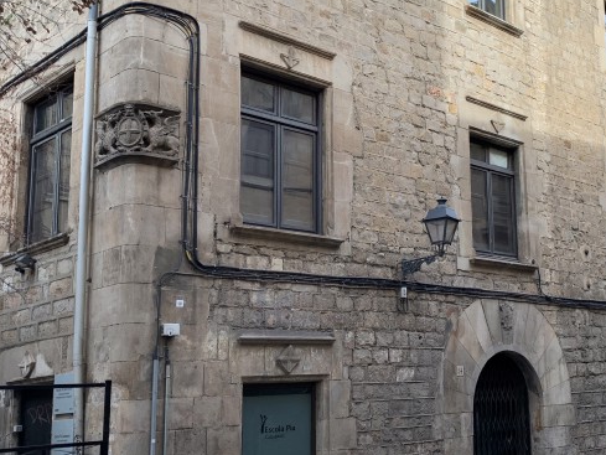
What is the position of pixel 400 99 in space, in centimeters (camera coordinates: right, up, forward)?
(128, 167, 1162)

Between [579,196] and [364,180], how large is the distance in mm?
5278

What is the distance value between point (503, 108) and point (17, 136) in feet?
22.5

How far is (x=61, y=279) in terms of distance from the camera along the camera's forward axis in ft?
31.9

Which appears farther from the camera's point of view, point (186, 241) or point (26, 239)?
point (26, 239)

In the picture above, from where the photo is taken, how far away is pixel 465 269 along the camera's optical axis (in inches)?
479

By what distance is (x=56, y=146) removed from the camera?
10.6 meters

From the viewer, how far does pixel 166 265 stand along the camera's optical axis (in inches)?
349

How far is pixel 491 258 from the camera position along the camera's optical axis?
495 inches

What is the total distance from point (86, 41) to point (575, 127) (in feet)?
28.2

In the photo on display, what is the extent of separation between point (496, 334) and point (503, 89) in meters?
3.72

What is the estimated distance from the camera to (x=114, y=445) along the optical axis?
8422 mm

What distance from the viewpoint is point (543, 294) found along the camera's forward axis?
13434 mm

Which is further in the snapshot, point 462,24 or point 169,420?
point 462,24

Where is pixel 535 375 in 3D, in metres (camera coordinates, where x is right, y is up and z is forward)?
(3.43, -2.17, 13.07)

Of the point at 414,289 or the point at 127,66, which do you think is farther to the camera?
the point at 414,289

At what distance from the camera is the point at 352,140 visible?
10854mm

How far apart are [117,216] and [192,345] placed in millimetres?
1464

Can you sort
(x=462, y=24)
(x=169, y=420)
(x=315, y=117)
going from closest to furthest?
1. (x=169, y=420)
2. (x=315, y=117)
3. (x=462, y=24)

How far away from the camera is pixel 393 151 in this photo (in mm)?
11360

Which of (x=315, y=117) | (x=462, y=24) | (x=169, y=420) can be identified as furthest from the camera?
(x=462, y=24)

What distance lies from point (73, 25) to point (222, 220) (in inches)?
114

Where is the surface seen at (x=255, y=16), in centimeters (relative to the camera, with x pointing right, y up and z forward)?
(-53, 237, 1004)
